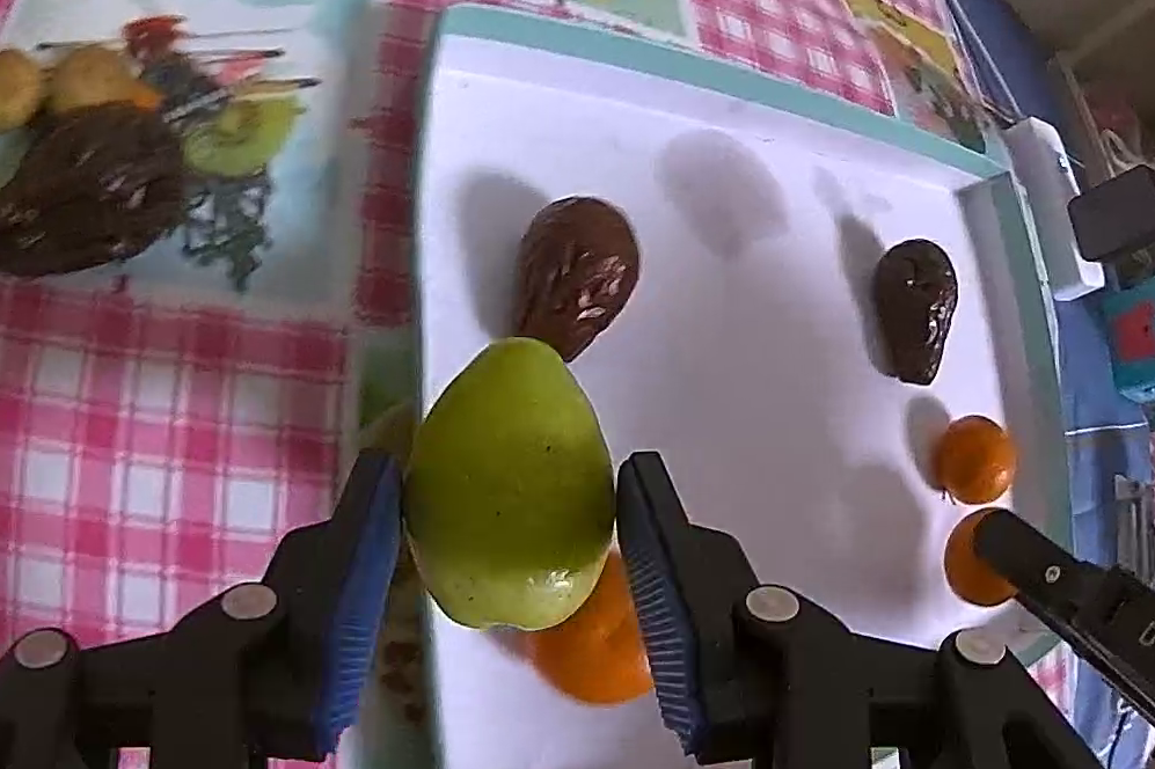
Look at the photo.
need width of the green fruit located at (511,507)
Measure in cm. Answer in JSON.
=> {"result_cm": 3}
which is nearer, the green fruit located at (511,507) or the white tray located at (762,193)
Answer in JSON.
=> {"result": "green fruit"}
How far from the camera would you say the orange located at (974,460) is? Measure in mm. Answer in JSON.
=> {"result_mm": 225}
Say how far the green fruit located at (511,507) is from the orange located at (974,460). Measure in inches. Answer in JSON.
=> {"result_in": 9}
